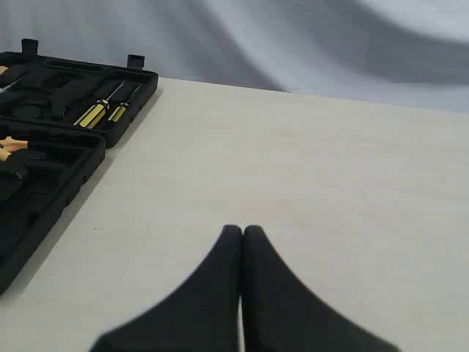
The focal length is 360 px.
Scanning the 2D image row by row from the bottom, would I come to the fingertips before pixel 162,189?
Yes.

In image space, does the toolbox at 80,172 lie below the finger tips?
No.

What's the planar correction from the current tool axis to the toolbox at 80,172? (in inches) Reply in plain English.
The in-plane displacement from the gripper axis to the toolbox at 80,172 amounts to 6.3 inches to the left and 2.8 inches down.

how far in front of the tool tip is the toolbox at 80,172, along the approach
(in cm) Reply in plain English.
Ignoring sideways offset, the toolbox at 80,172 is ahead of the fingertips along the gripper's axis by 25.4 centimeters.

